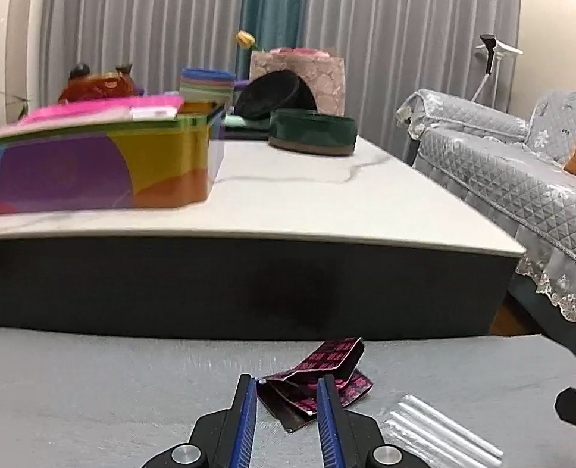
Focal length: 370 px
Measure how far pixel (500, 319) and pixel (546, 390) are from each other. [inches]

30 inches

camera to pixel (9, 89) distance pls
[inches]

51 inches

Need depth of pixel (448, 363) from the camera. [inches]

11 inches

Estimate how far pixel (203, 67) lies from pixel (448, 363) in the physical scene. [inches]

78 inches

Of pixel (546, 390) and pixel (97, 47), which sits deeper in the scene?

Pixel (97, 47)

Please tell me the depth of pixel (500, 319) as seen from the camera. [inches]

36 inches

Tell me the distance from the viewpoint to pixel (312, 371). [inches]

10 inches

From this vantage point, how far off is pixel (203, 67) (inches)?

73 inches

